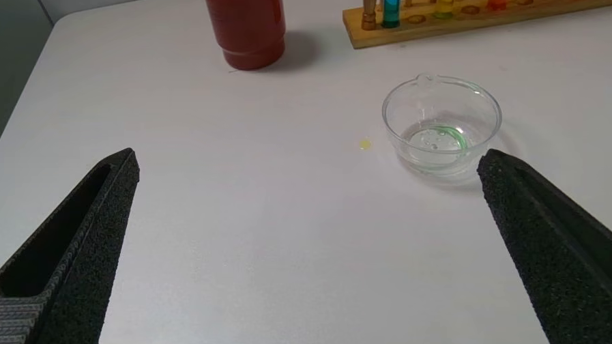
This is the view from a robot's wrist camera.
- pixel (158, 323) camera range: 29.6 cm
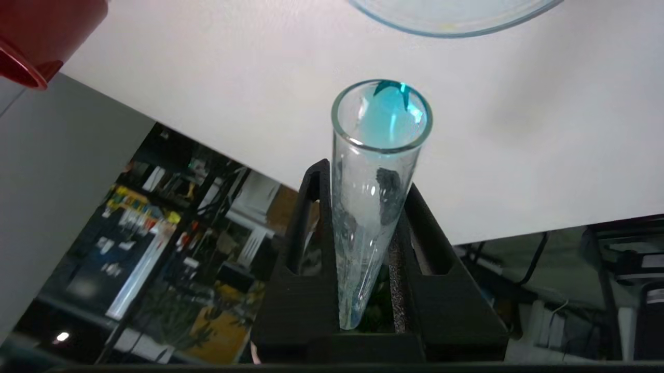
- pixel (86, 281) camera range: 359.5 cm
